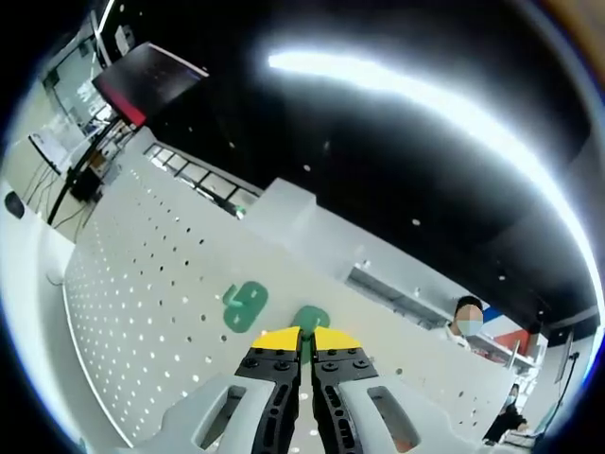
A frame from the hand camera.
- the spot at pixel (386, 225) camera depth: 2.6 m.
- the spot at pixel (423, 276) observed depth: 2.5 m.
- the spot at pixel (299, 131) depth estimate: 2.2 m.
